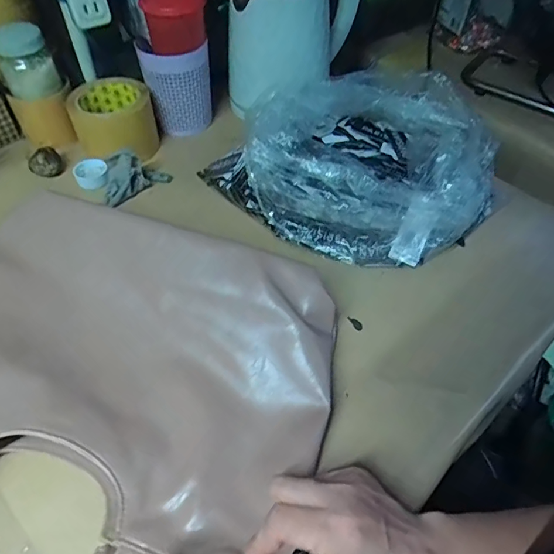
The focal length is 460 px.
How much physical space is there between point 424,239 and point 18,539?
0.44 meters

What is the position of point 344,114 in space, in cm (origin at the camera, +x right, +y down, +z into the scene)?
(8.9, -21.7, 61.6)

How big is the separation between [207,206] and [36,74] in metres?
0.27

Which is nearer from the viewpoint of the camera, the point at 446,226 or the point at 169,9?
the point at 446,226

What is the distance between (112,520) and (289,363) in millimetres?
173

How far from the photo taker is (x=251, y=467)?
351mm

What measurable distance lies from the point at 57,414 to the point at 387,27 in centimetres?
81.4

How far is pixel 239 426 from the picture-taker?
371 millimetres

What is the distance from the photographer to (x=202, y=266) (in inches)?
16.37

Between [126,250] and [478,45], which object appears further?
[478,45]

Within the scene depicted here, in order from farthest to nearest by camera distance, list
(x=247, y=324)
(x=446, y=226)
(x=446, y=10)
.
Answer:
(x=446, y=10), (x=446, y=226), (x=247, y=324)

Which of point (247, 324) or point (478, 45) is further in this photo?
point (478, 45)

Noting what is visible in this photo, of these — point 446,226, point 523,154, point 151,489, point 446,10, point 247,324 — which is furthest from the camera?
point 446,10

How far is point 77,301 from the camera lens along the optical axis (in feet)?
1.36

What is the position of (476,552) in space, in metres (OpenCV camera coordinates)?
(0.128, 0.177, 0.296)

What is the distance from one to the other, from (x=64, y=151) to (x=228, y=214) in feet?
0.85

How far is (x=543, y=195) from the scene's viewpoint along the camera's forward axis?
2.518 feet

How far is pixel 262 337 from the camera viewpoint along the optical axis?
1.304 ft

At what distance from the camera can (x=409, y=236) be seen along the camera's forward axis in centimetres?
49.1

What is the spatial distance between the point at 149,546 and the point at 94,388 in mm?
128

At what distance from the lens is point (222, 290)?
410 mm

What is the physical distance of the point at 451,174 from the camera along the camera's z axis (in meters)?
0.48

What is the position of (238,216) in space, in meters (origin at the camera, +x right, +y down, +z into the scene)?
(-0.046, -0.073, 0.553)
